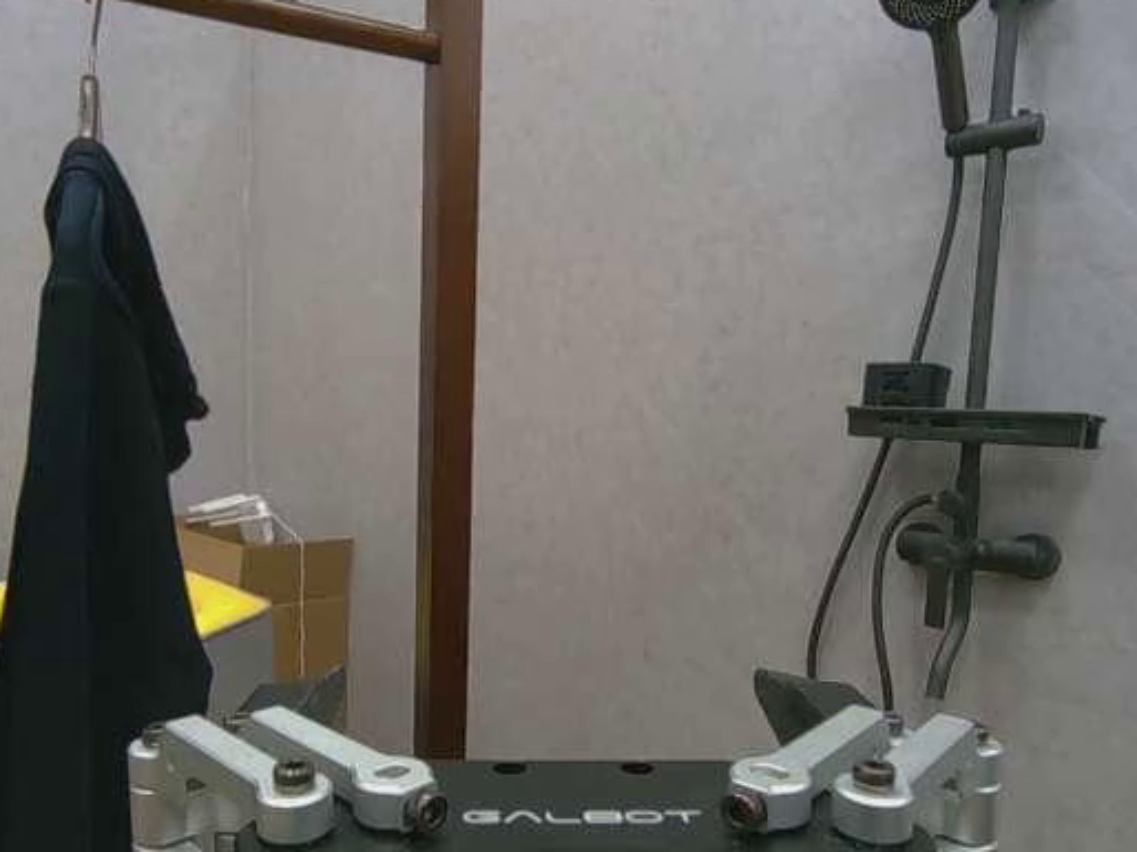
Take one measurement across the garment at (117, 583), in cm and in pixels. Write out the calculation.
Real size ≈ 9.6 cm
Edges: (10, 571), (184, 592)
Apparent size = √((184 - 10)² + (592 - 571)²) = 175 px
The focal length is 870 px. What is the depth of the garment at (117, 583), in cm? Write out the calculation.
Distance from the camera = focal length · real size / apparent size = 870 · 9.6 / 175 = 47.7 cm
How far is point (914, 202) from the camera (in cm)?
118.8
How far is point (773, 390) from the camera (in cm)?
132.8
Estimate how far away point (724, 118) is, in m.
1.35
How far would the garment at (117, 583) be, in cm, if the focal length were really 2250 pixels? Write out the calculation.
Distance from the camera = focal length · real size / apparent size = 2250 · 9.6 / 175 = 123.4 cm
